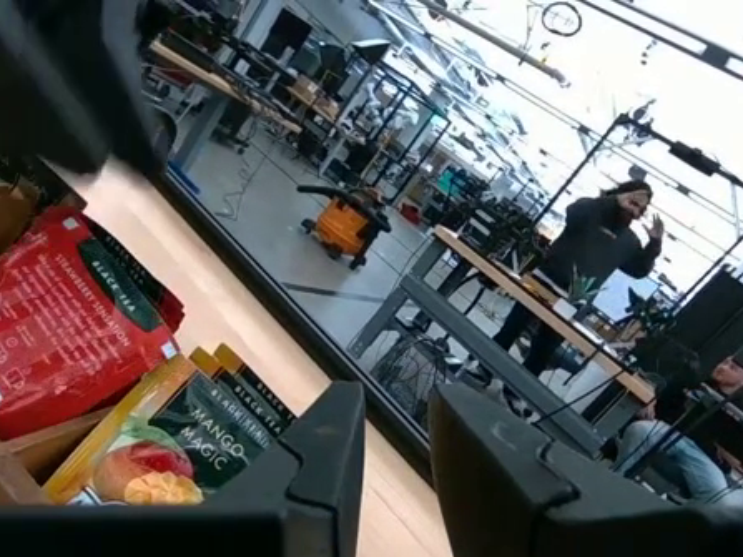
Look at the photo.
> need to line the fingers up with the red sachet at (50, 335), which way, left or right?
left
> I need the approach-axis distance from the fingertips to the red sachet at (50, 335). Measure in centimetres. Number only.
7.1
